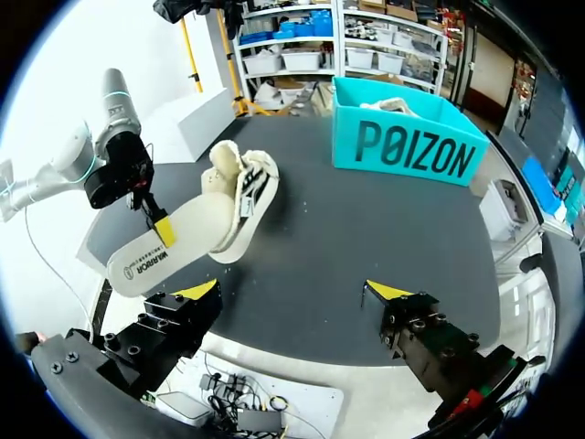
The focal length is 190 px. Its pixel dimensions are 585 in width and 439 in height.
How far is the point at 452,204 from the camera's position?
0.342 metres

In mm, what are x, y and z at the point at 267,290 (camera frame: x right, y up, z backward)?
(-41, -113, -283)

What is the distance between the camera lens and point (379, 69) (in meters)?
1.472

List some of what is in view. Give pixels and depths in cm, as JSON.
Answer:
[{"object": "white insole", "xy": [169, 246], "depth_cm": 22.3}]

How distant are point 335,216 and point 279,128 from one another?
0.386 metres

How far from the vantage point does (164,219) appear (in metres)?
0.214

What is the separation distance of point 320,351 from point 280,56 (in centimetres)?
249.2

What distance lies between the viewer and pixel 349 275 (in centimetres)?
28.4

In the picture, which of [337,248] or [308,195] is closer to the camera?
[337,248]

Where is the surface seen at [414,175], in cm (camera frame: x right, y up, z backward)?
(29.4, 10.3, -39.5)

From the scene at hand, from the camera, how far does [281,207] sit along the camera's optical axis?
14.91 inches

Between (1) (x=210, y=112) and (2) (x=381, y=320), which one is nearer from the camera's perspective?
(2) (x=381, y=320)

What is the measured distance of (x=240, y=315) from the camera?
0.858ft

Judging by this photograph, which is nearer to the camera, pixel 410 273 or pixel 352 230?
pixel 410 273

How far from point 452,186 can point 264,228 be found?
47.9 cm

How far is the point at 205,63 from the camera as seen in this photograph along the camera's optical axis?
150.2 cm

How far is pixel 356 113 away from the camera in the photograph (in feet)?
1.047

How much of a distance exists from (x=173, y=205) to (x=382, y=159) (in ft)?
1.684
